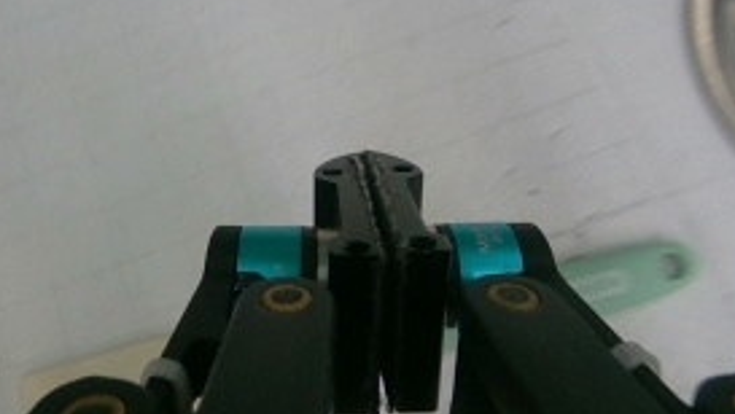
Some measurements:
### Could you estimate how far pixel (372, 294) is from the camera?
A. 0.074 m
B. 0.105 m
A

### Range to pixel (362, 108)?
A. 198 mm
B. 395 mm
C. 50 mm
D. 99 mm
A

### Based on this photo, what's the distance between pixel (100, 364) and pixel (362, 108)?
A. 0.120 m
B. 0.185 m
A

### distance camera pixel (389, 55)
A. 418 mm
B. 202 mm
B

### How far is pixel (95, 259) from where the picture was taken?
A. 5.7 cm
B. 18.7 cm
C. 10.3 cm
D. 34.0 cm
B

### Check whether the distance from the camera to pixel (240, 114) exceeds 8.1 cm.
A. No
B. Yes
B

